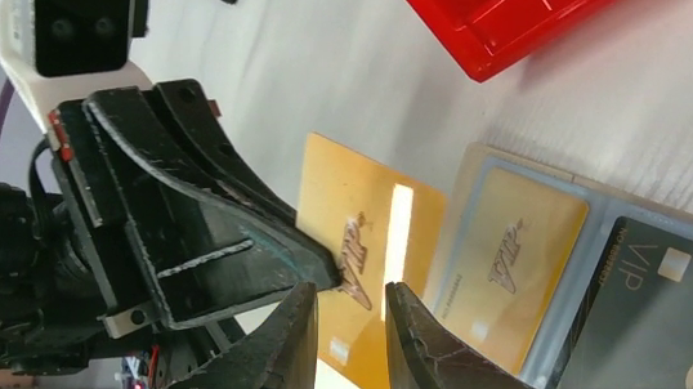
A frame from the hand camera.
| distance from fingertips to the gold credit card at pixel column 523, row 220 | 13.4 cm |
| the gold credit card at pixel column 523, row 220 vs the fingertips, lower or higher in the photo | higher |
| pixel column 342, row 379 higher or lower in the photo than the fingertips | lower |
